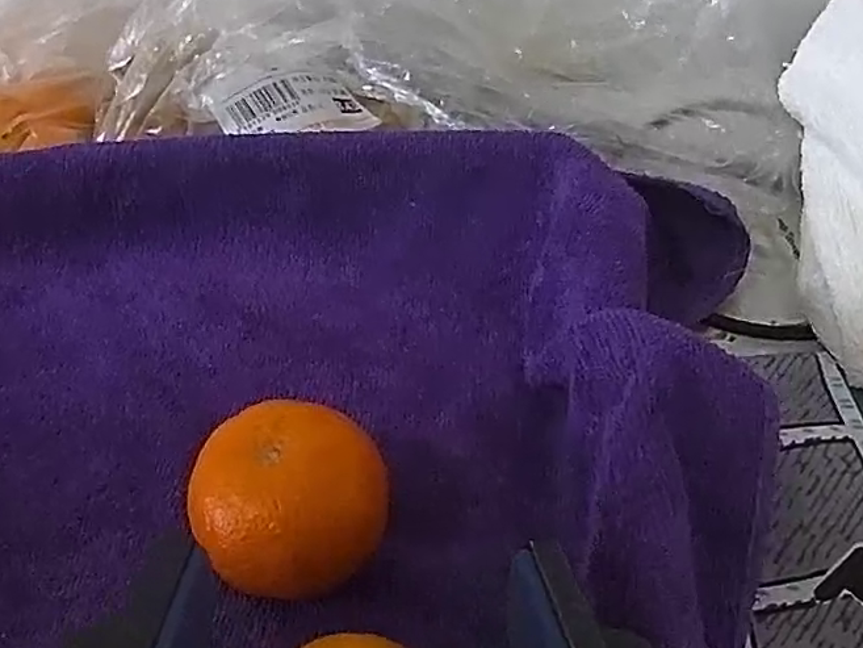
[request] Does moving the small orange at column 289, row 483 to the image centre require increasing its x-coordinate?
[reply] yes
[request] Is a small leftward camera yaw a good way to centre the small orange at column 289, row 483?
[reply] yes
